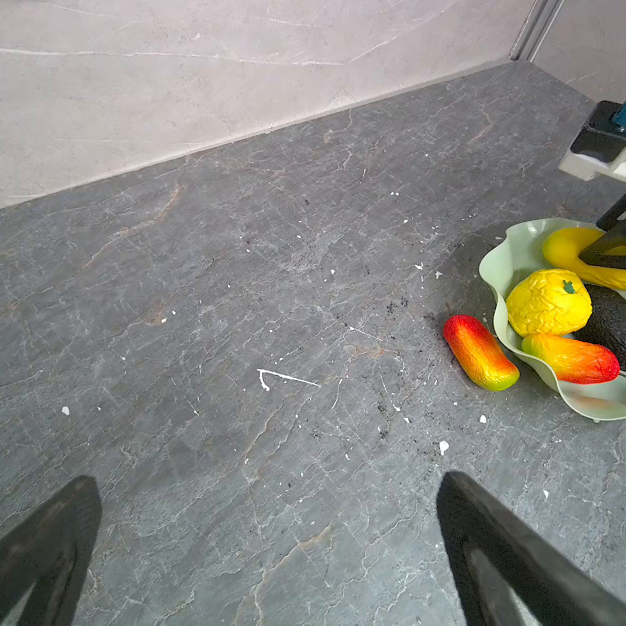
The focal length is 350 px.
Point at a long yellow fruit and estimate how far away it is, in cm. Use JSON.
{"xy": [566, 244], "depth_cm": 38.4}
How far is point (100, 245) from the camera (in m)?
0.48
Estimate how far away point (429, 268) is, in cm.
45.1
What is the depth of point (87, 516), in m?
0.09
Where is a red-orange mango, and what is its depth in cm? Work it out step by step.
Position in the image: (572, 358)
Edge pixels: (565, 381), (575, 340)
Apparent size = sqrt((575 - 565)^2 + (381 - 340)^2) = 42 px
Real size: about 4.0 cm
Distance from the camera = focal length * real size / apparent size = 350 * 4.0 / 42 = 33.3 cm
